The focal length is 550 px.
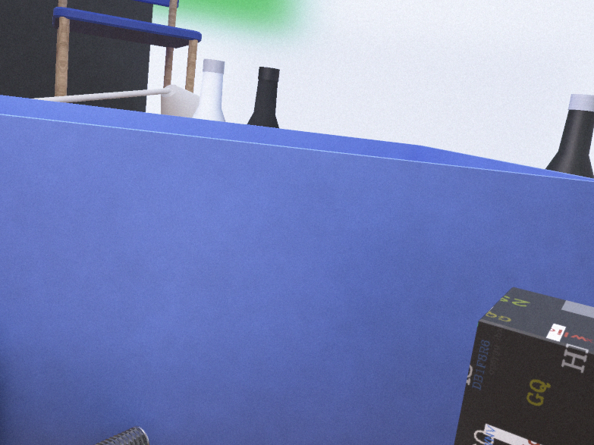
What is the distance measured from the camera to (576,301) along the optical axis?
0.422 m

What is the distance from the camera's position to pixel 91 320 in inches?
14.13

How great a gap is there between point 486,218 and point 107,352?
277mm

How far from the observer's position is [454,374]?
41.7 cm

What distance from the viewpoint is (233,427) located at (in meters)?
0.393

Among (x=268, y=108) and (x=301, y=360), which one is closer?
(x=301, y=360)

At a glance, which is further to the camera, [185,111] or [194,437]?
[185,111]

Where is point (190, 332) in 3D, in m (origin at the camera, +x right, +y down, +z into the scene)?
(-0.072, 0.074, 0.373)

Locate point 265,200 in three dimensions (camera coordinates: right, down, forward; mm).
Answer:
(-21, -14, 363)

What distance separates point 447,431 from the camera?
426 mm

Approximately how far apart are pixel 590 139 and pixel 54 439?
59.4 cm

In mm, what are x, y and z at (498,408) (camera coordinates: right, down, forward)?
(73, 67, 200)

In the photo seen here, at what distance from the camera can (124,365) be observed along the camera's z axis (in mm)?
369

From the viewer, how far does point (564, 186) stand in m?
0.400

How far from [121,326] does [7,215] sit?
0.322ft

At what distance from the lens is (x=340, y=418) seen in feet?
1.336

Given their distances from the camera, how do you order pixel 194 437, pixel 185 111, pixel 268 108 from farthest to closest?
pixel 185 111 → pixel 268 108 → pixel 194 437

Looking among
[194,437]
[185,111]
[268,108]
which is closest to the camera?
[194,437]

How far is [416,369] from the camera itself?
0.410 metres

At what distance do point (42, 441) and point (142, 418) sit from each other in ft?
0.217

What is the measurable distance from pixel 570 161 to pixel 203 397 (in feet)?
1.546

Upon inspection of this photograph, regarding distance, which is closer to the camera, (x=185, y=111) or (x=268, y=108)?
(x=268, y=108)

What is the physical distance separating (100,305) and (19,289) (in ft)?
0.163
